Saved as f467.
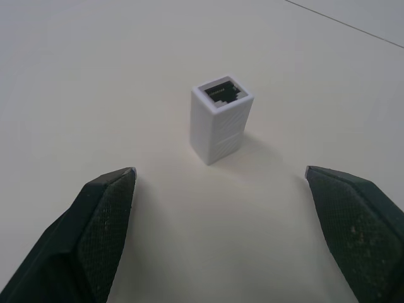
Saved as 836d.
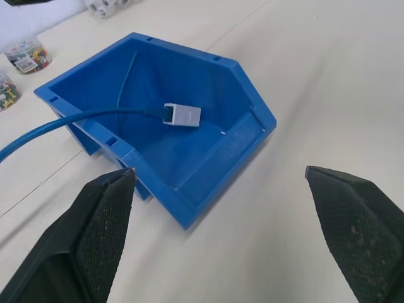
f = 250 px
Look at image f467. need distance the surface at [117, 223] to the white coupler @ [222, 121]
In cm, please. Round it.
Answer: 5
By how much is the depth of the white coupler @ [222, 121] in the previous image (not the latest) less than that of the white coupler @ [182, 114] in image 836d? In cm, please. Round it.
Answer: 15
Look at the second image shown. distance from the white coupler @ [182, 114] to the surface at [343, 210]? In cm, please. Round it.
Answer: 18
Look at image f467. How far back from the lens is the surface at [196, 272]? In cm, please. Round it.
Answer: 9
